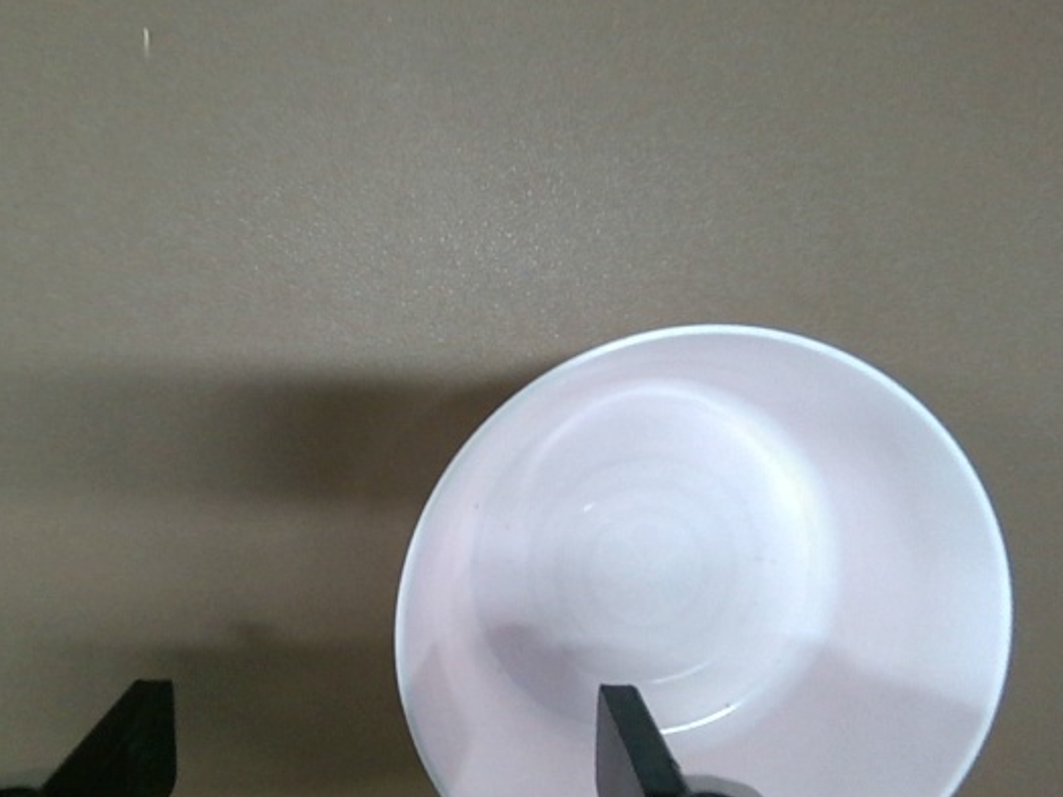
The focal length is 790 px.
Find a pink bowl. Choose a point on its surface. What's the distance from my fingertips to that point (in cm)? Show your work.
Where the fingertips would meet: at (387, 705), depth ~ 16.4 cm
Pink bowl: at (704, 583), depth ~ 19.5 cm
Forward = object depth - fingertip depth = 19.5 - 16.4 = 3.1 cm
Right of the fingertips ~ 7.7 cm
Down from the fingertips ~ -1.9 cm
Distance = sqrt(forward**2 + right**2 + down**2) = sqrt(3.1**2 + 7.7**2 + (-1.9)**2) = 8.5 cm
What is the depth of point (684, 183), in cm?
18.5
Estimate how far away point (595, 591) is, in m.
0.194
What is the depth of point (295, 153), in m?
0.184
